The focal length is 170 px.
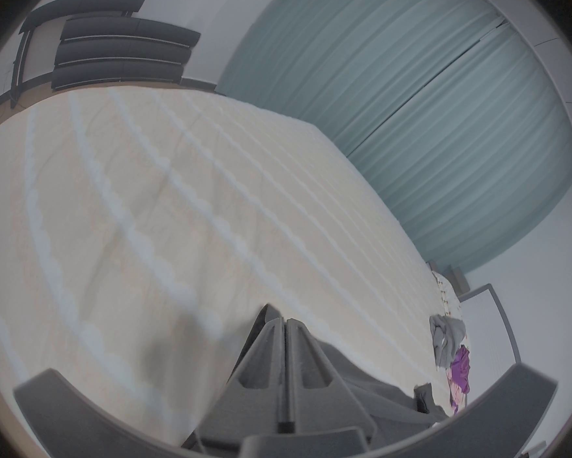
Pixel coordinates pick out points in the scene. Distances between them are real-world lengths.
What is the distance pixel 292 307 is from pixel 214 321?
88mm

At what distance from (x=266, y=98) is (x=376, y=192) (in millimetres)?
1328

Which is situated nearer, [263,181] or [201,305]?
[201,305]

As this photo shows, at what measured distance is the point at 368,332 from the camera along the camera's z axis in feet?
0.752

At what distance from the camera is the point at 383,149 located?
46.19 inches

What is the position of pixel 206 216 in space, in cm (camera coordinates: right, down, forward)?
(-8.6, -1.4, 17.3)

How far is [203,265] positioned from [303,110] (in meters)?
1.588

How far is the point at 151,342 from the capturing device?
8.4 cm

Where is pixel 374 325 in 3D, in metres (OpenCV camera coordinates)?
(0.155, 0.168, 0.249)

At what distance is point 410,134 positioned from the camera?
1.031 meters

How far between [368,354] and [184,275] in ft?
0.895

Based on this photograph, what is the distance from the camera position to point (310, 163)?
0.486m

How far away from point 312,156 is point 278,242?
0.423 m

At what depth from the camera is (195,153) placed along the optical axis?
216mm

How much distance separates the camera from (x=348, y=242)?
34.7 cm

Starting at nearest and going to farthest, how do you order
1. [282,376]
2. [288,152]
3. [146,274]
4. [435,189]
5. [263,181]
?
[282,376], [146,274], [263,181], [288,152], [435,189]

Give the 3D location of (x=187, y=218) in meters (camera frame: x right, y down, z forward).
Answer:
(-0.100, -0.011, 0.158)

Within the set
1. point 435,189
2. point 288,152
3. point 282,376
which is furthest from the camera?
point 435,189

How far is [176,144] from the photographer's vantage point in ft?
0.665

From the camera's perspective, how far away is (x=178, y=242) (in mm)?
140

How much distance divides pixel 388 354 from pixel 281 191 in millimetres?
356

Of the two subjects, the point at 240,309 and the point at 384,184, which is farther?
the point at 384,184

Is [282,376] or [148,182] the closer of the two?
[282,376]
